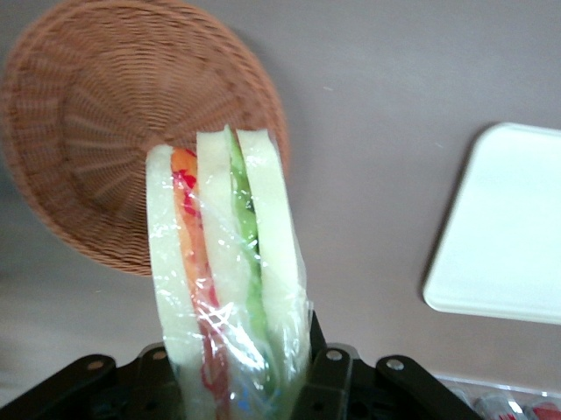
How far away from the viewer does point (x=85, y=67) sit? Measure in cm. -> 35.3
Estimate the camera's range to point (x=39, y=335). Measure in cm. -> 50.7
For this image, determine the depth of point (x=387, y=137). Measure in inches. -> 15.8
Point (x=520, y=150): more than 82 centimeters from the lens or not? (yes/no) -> No
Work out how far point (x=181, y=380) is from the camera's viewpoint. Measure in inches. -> 4.3
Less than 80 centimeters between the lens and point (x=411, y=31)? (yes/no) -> Yes
